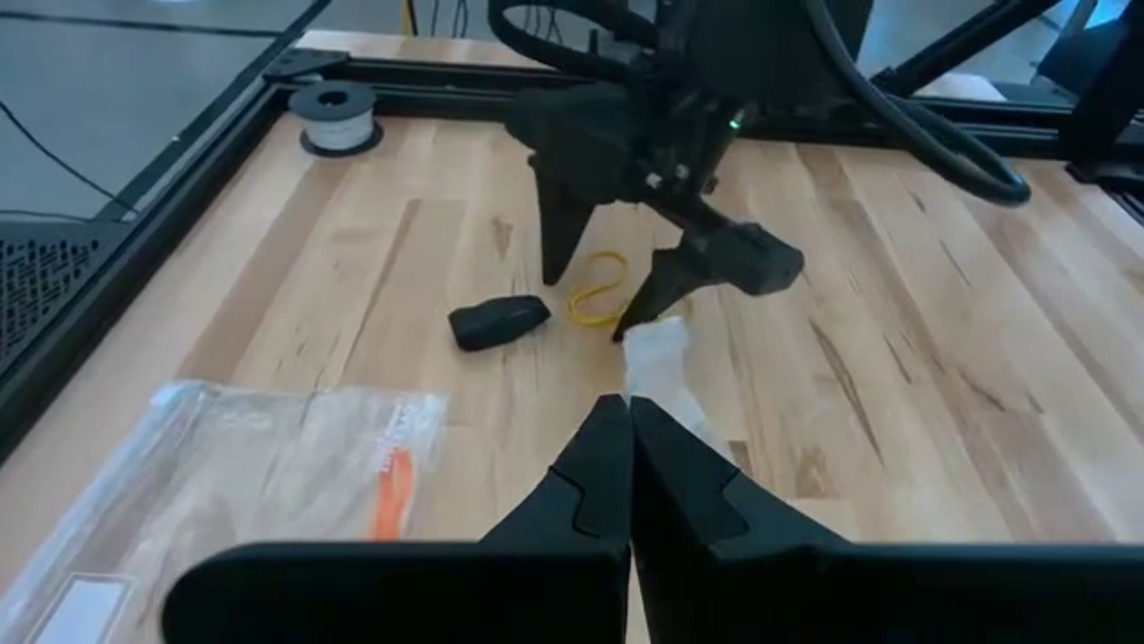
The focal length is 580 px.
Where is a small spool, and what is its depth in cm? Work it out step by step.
Pixel: (331, 106)
Edge pixels: (304, 125), (372, 110)
Size in the image = √((372 − 304)² + (125 − 110)²) = 70 px
Actual size ≈ 5.4 cm
Distance from the camera = focal length × actual size / size in the image = 580 × 5.4 / 70 = 44.7 cm
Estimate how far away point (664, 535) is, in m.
0.07
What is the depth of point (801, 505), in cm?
28.0
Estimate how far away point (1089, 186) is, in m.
0.50
